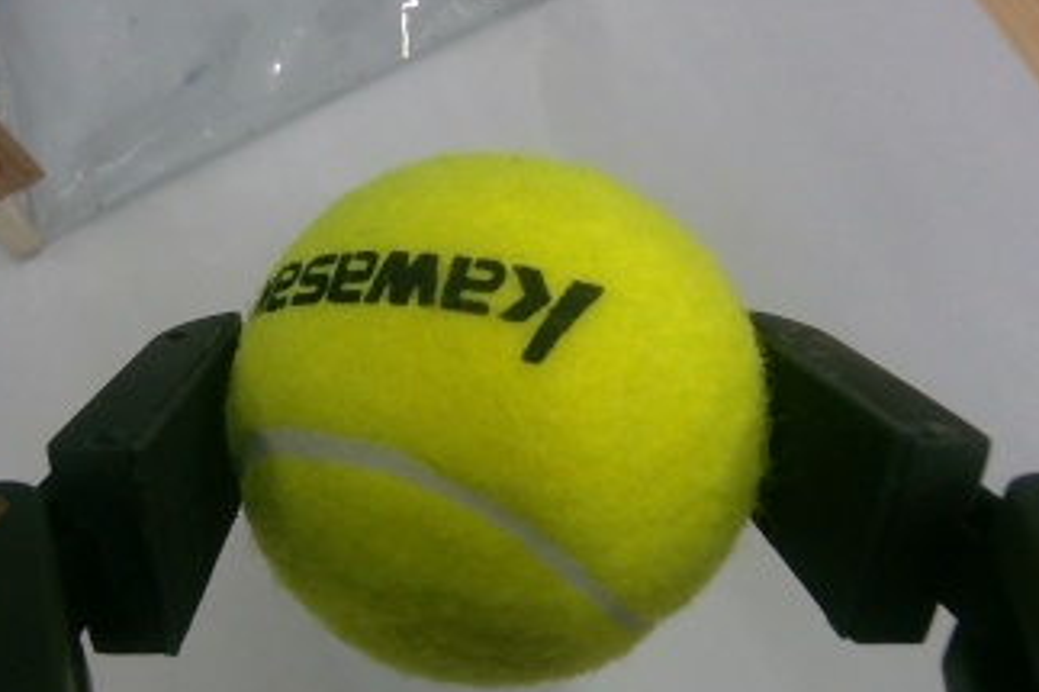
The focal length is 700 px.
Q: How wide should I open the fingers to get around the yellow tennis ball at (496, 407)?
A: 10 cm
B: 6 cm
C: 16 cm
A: B
